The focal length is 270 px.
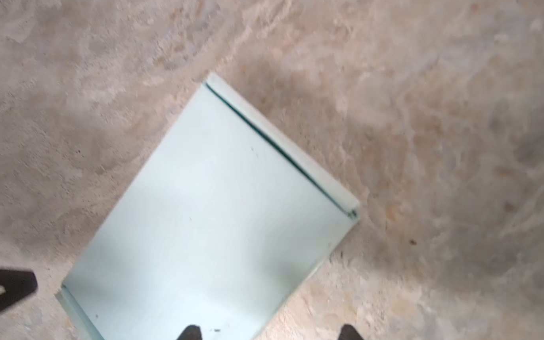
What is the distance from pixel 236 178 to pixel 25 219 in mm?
216

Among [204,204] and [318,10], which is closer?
[204,204]

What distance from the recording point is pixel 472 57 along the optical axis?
0.505ft

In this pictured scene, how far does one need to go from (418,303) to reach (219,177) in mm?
127

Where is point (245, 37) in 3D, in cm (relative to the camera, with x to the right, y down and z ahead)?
(-1.9, -8.4, 18.9)

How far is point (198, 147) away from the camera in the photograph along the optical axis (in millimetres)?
144

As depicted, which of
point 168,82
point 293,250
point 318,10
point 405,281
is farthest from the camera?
point 168,82

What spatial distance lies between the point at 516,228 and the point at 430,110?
0.234 feet

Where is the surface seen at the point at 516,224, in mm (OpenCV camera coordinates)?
(126, 27, 140)

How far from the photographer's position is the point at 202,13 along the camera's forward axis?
199mm

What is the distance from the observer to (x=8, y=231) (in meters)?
0.23

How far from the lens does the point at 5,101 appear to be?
242 millimetres

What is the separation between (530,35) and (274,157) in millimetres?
147

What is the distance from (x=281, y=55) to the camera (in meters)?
0.18

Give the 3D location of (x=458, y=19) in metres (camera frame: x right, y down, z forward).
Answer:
(0.103, -0.078, 0.158)

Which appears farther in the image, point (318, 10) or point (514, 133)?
point (318, 10)

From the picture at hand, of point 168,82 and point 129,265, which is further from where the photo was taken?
point 168,82

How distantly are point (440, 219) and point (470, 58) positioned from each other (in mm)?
84

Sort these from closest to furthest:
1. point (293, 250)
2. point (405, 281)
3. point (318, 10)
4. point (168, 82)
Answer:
point (293, 250), point (405, 281), point (318, 10), point (168, 82)

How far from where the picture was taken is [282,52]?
7.13 inches

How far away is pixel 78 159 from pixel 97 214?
4.7cm

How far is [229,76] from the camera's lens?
18.9 centimetres

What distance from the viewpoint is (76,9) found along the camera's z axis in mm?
230
